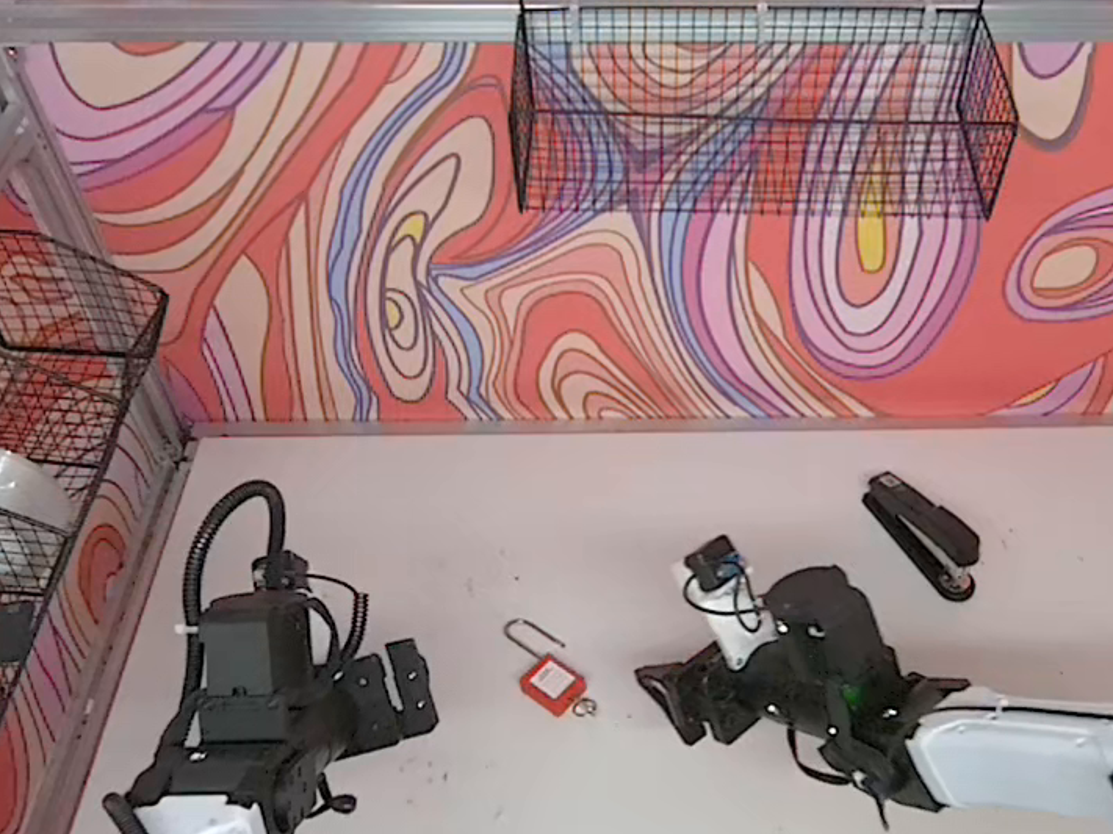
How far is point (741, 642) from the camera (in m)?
0.847
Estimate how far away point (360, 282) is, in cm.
114.3
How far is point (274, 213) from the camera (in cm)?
107.9
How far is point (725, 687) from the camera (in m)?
0.849
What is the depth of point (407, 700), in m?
0.799
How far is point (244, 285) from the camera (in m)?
1.137
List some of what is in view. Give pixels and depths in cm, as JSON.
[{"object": "black stapler", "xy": [944, 548], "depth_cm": 108.1}]
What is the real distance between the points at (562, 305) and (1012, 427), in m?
0.515
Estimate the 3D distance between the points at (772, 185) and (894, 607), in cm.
41.7
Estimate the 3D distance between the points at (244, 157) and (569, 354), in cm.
36.1
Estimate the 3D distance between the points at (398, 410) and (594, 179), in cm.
35.6
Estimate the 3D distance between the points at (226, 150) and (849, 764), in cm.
76.9
